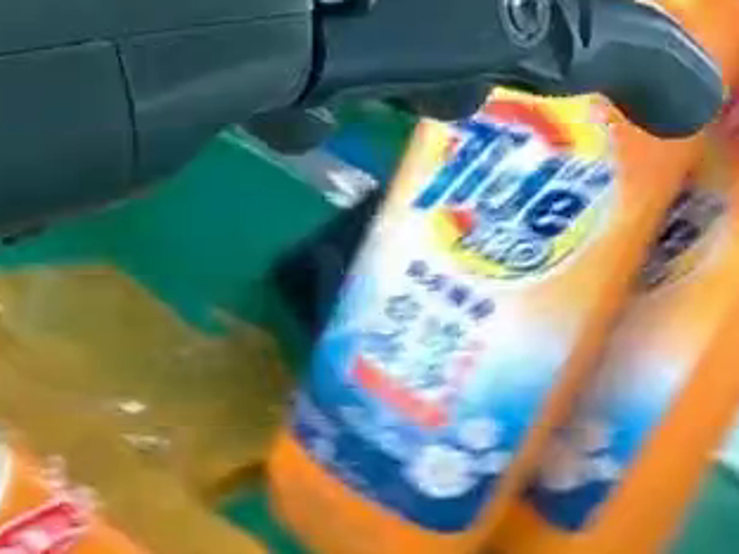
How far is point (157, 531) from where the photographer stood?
0.316 metres

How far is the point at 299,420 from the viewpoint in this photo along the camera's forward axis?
35.1 centimetres

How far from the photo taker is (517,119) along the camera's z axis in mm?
303

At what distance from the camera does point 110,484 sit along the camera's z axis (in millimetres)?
332
